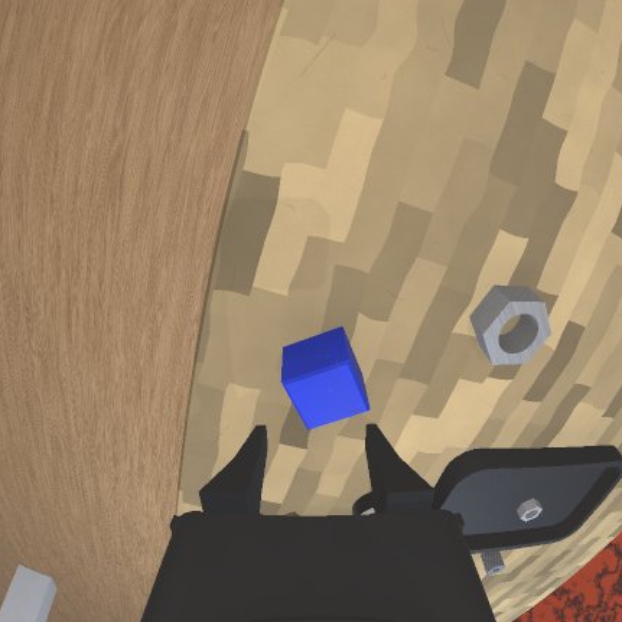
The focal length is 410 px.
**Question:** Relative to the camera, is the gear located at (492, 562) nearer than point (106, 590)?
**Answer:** yep

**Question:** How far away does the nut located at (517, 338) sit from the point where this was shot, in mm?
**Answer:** 214 mm

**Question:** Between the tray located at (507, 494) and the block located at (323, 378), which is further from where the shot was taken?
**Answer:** the tray

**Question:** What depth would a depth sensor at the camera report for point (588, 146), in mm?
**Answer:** 172 mm

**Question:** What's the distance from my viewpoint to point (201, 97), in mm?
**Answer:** 693 mm

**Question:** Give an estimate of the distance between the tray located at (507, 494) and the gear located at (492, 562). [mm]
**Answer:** 104 mm

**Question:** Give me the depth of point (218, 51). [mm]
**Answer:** 653 mm

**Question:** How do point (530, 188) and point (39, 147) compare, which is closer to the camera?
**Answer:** point (530, 188)

